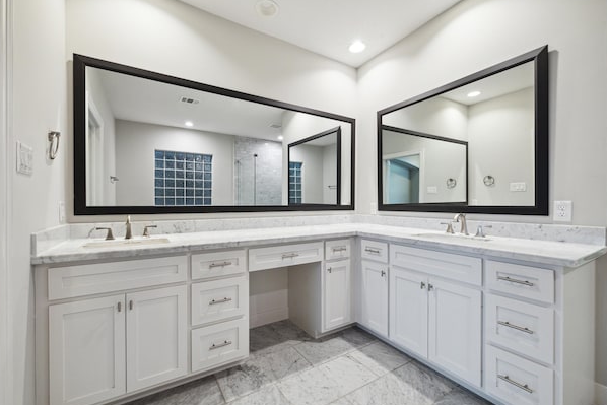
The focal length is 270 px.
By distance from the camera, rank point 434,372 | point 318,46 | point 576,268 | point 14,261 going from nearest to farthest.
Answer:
point 14,261
point 576,268
point 434,372
point 318,46

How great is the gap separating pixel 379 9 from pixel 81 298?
2.82 m

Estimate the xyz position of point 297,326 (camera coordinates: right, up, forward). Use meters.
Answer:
(-0.05, -1.13, 2.42)

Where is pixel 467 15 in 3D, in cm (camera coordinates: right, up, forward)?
(126, 143, 211)

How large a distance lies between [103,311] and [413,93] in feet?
9.27

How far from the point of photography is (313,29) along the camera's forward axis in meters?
2.44

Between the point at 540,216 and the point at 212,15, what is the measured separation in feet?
9.21

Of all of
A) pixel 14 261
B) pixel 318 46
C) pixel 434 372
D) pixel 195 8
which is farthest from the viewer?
pixel 318 46

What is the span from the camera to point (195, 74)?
6.99ft

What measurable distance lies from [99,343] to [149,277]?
0.38m

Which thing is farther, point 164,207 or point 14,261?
point 164,207

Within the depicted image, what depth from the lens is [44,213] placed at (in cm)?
134

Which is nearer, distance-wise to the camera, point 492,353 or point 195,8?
point 492,353

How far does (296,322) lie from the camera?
245 cm

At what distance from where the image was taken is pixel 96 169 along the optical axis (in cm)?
177

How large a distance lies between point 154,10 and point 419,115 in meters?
2.30

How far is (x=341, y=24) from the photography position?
2.38 m

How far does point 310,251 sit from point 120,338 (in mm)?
1277

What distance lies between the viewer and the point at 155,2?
1984 millimetres

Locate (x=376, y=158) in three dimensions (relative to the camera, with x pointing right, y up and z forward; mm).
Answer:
(763, 459, 2857)

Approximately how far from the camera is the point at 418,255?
5.93ft

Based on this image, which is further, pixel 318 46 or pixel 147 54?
pixel 318 46

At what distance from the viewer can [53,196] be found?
1.47 meters
